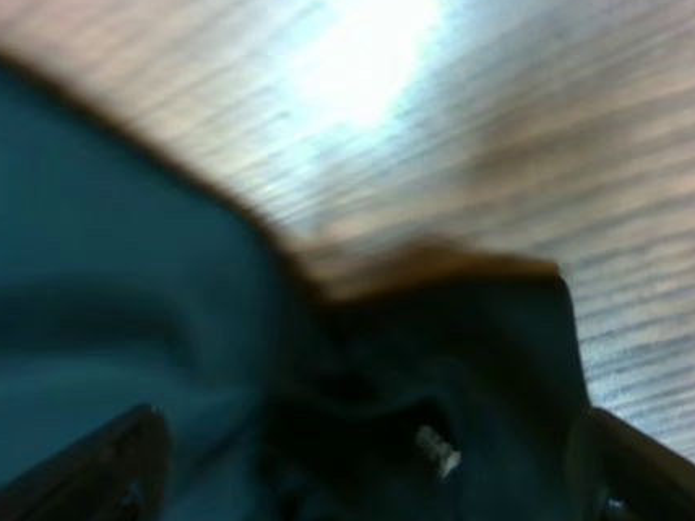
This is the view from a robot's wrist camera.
distance from fingertips to the black fabric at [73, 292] (m)? No need to be exact.
0.13 meters.
